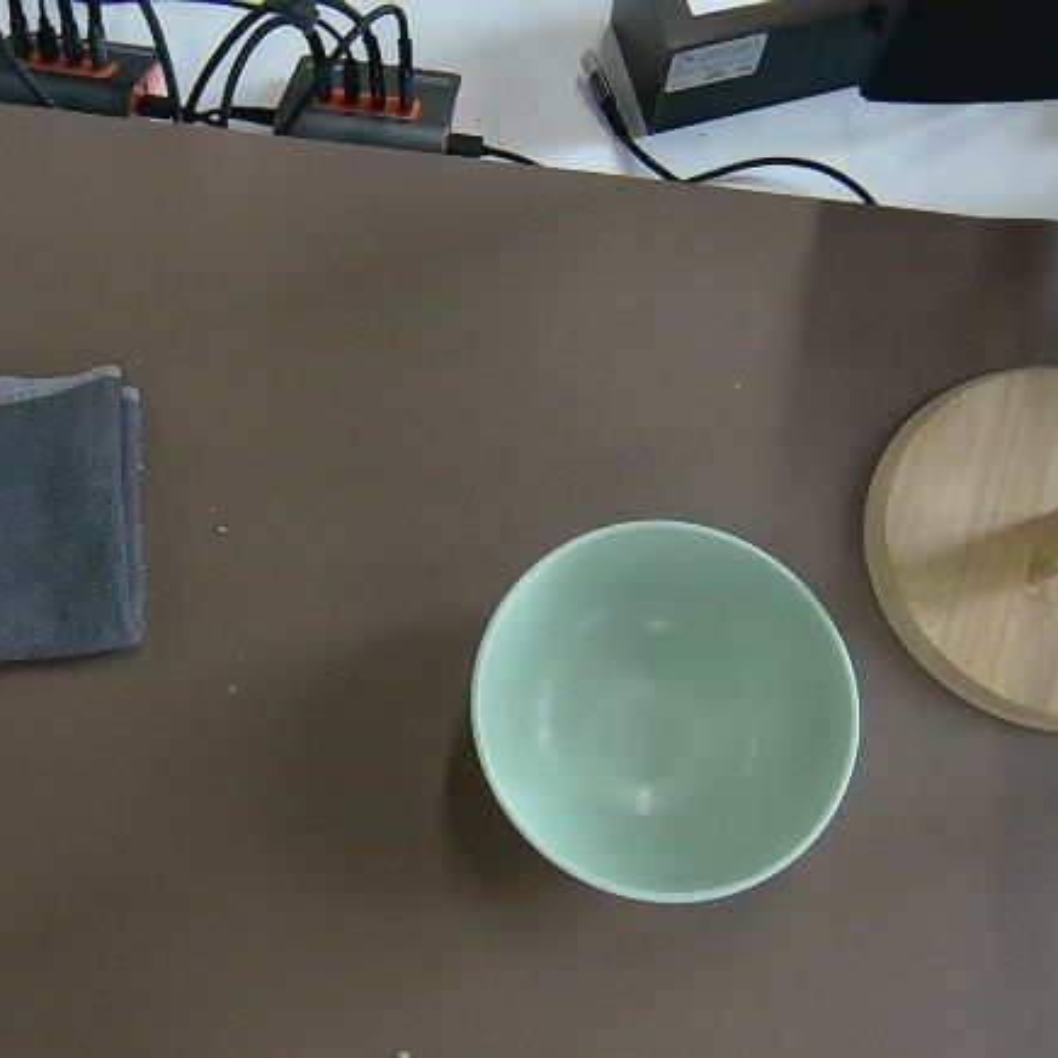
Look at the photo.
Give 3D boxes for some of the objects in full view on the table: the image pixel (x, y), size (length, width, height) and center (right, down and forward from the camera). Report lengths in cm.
1. light green bowl: [666, 712], [12.9, 12.9, 5.4], [4.5, 6.9, 42.3] cm

